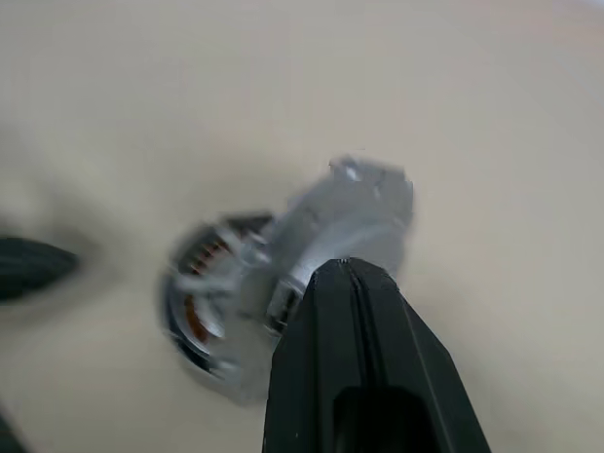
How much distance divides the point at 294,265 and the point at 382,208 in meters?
0.028

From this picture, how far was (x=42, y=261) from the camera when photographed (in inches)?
7.52

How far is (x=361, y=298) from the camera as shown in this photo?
74 millimetres

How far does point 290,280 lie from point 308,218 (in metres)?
0.017

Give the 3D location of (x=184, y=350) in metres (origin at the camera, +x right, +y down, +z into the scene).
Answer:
(-0.049, 0.052, 0.160)

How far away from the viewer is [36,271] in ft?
0.621

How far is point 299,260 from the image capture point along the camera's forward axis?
10.1cm

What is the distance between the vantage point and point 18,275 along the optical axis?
0.185 metres

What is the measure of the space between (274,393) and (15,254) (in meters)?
0.183

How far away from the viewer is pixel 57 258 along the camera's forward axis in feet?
0.648

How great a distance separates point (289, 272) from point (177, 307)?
0.265ft

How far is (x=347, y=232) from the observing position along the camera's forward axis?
10.0 centimetres

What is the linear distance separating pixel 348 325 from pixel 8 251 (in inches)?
7.54

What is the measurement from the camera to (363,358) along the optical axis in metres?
0.063

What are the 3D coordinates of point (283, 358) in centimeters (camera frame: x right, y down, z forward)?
(-0.3, 2.3, 6.6)

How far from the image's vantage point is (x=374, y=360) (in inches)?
2.43

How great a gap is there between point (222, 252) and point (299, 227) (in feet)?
0.267

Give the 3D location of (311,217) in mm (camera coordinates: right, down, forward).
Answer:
(3, -2, 101)
